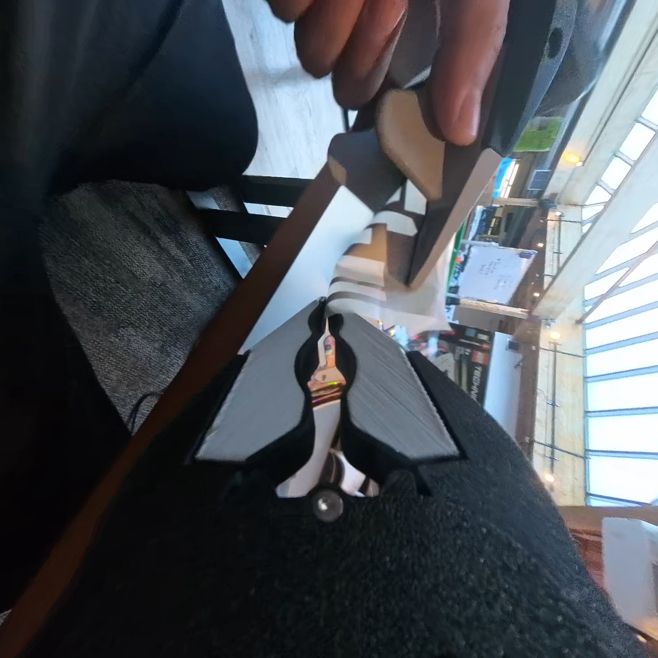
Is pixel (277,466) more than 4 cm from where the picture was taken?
yes

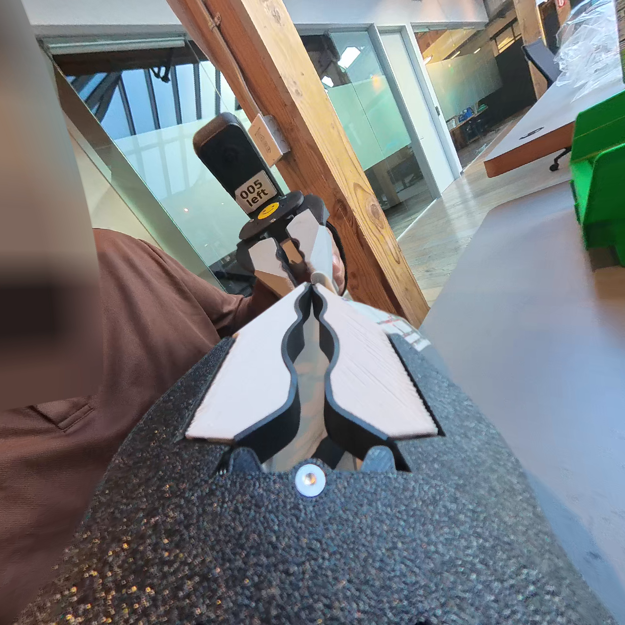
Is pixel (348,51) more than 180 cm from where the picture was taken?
yes

